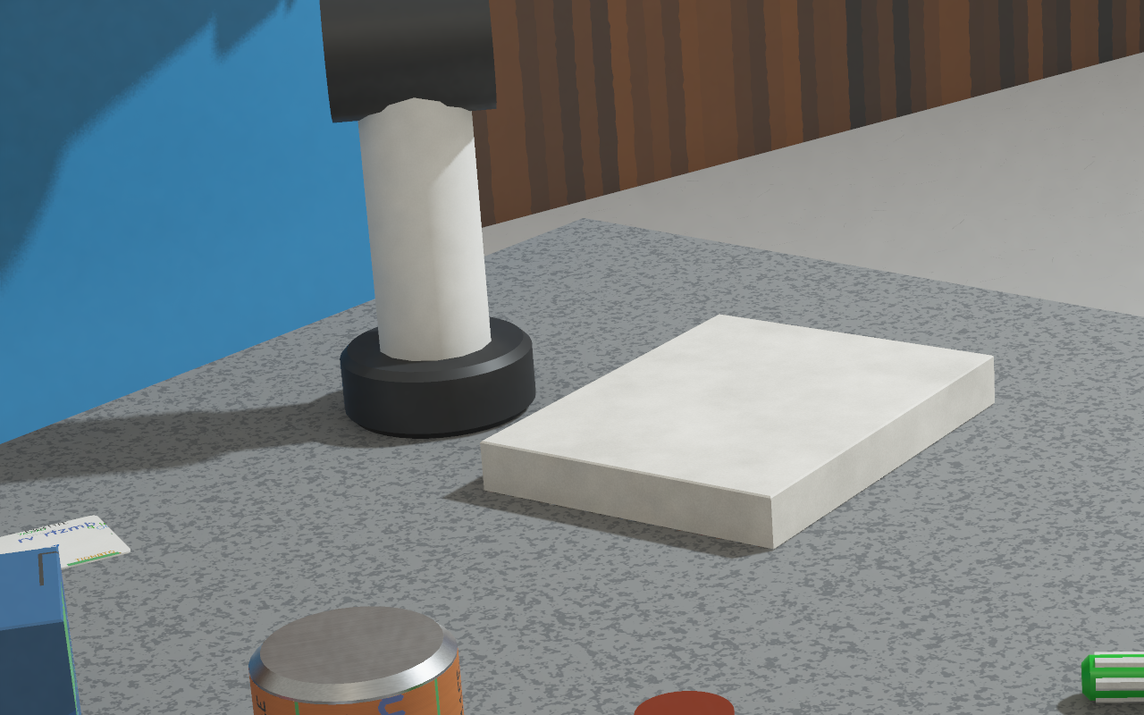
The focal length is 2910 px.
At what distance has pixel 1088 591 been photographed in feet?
3.971

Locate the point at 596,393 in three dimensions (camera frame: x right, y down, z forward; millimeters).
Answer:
(12, 18, 1408)

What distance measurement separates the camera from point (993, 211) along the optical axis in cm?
423.6

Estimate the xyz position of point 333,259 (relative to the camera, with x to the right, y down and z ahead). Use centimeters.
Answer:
(-14.6, -6.0, 178.7)

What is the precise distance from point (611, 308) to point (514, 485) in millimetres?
280

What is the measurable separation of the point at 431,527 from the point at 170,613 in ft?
0.442

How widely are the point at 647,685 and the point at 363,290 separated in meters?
0.698

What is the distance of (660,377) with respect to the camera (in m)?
1.424

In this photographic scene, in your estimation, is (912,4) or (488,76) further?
(912,4)

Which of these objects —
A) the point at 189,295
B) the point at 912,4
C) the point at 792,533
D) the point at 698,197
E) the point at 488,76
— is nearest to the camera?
the point at 792,533

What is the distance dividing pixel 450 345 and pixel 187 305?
1.014 feet

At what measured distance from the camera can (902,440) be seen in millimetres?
1356

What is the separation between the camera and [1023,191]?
14.178 ft

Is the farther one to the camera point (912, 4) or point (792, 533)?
point (912, 4)

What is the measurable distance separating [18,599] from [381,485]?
345 millimetres

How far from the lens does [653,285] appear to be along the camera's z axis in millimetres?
1650

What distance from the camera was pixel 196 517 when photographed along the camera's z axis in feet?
4.463

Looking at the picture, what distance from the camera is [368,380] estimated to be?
1438mm

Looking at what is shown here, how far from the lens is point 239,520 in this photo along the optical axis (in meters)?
1.353

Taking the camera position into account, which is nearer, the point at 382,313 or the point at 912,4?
the point at 382,313

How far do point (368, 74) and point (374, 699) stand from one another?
556 mm

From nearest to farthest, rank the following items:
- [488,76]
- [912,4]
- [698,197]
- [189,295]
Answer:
[488,76] < [189,295] < [698,197] < [912,4]

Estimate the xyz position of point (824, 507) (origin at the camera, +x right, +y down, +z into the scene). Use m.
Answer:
(0.113, 0.067, 1.305)
